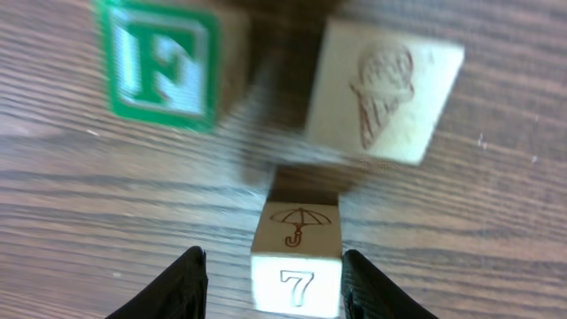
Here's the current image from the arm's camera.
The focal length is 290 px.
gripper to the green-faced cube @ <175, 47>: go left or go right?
Hmm, left.
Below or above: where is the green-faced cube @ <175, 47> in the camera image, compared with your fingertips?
In the camera image, the green-faced cube @ <175, 47> is above the fingertips.
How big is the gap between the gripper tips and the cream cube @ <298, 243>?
The cream cube @ <298, 243> is 0.9 cm away.
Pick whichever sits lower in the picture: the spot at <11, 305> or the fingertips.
In the picture, the spot at <11, 305> appears lower than the fingertips.
